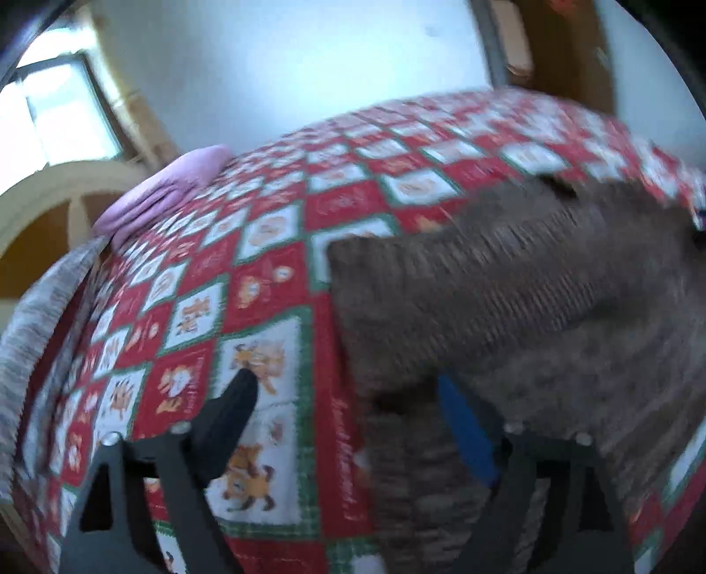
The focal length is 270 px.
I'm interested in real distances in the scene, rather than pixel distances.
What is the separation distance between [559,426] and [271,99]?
1863 millimetres

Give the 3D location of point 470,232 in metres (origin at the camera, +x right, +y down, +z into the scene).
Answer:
(0.106, -0.057, 0.205)

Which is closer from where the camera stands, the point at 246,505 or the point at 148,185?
the point at 246,505

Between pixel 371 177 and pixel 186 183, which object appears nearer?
pixel 371 177

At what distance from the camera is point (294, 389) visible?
16.4cm

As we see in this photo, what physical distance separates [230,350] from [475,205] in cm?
26.5

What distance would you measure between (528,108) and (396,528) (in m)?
0.894

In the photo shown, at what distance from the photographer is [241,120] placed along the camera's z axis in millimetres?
1347

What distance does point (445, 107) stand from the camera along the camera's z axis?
1.982ft

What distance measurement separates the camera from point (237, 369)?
19.1 cm

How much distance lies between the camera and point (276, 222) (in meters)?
0.328

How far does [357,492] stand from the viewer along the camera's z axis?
4.36 inches

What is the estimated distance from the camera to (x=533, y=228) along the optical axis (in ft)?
0.610

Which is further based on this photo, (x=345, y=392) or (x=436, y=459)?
(x=345, y=392)

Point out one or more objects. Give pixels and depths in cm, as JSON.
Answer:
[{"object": "folded pink cloth", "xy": [177, 186], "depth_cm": 65.9}, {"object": "brown ribbed knit garment", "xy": [508, 300], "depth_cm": 14.7}]

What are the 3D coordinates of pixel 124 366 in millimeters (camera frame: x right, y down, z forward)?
(-276, 82, 248)

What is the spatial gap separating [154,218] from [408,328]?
0.884m

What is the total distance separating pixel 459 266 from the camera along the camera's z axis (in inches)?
7.11
